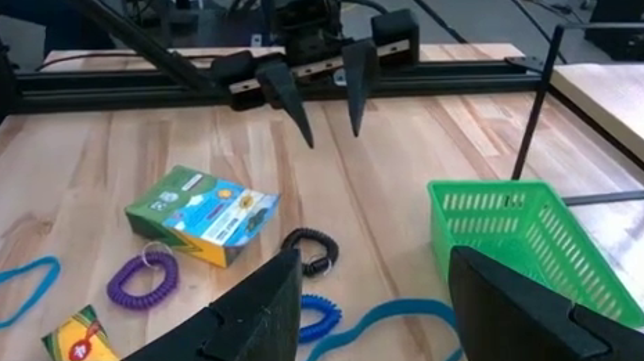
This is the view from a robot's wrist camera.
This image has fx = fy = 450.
[INFO] sensor-to-point at 186,13 distance (inches): 107.8
[INFO] distance camera to the point at 482,237 (inches): 16.0
[INFO] depth to the purple coil at 146,280 (inches): 14.1
[INFO] lens-to-point at 593,292 distance (inches): 12.5
